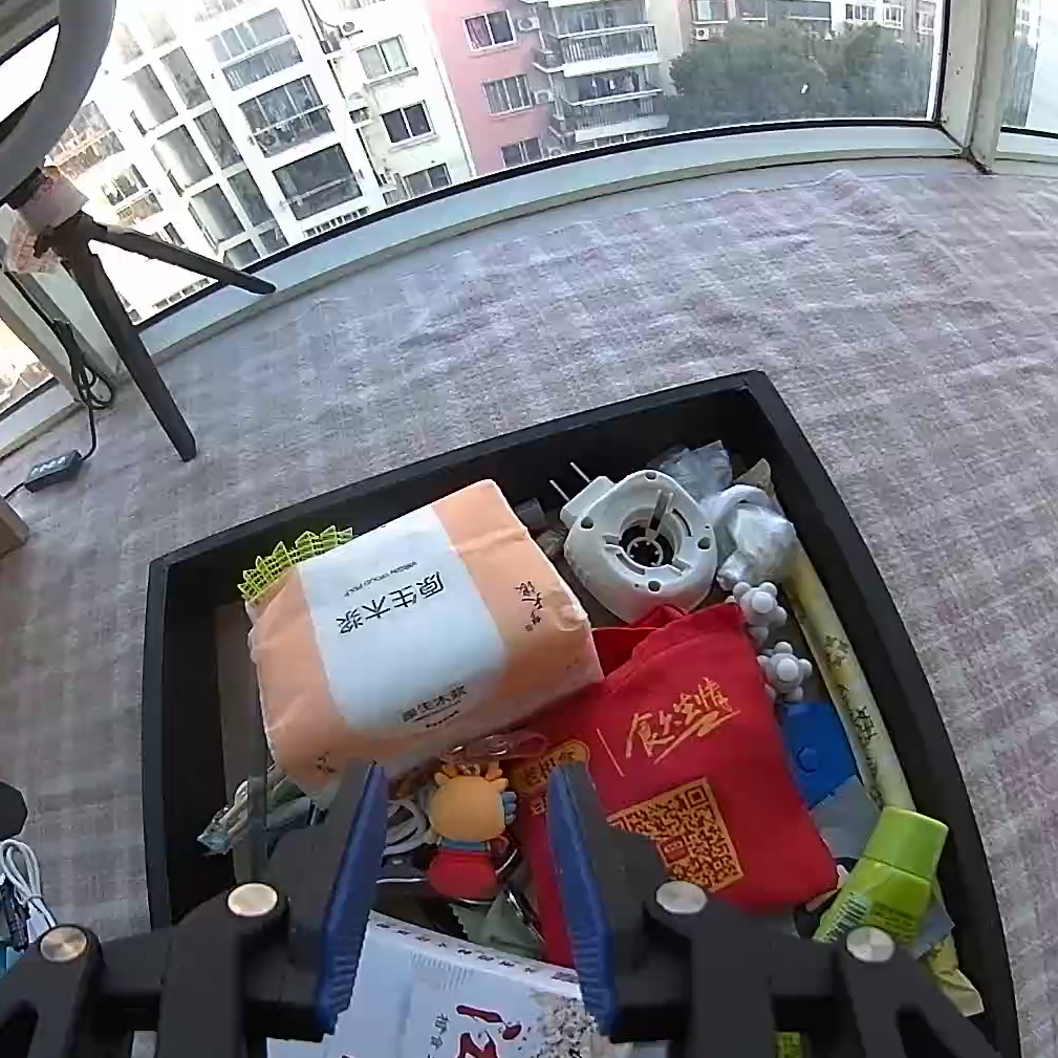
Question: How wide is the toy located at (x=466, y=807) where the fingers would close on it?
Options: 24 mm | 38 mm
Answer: 24 mm

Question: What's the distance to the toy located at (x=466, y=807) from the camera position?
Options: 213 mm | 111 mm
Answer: 213 mm

